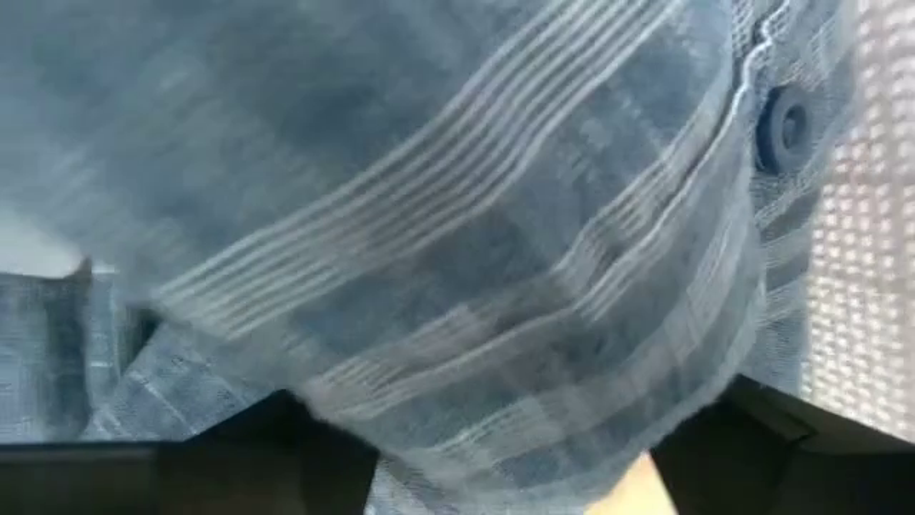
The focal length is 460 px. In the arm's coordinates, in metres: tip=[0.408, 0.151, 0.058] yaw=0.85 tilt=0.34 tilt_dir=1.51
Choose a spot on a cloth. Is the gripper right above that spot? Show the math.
Cloth: pixel (486, 359)
Going straight down, the gripper lands at: (504, 343)
Gap right in the image ≈ -0.020 m
Gap up in the image ≈ 0.014 m (as if seen from straight overhead; perspective puts the point's pixel below the landing spot)
Image right, in the arm's axes = (cos(yaw), sin(yaw)) = (cos(0.85), sin(0.85)) = (0.660, 0.751)
Image up, in the arm's axes = (-sin(yaw), cos(yaw)) = (-0.751, 0.660)
Move = gap right × image right + gap up × image up = -0.020 × (0.660, 0.751) + 0.014 × (-0.751, 0.660) = (-0.024, -0.006) m
Target = tip + move = (0.408, 0.151) + (-0.024, -0.006) = (0.384, 0.145) m
Distance to move = √((-0.024)² + (-0.006)²) = 0.025 m
Lined up (within 0.02 m)? 0.025 ≥ 0.02, so no
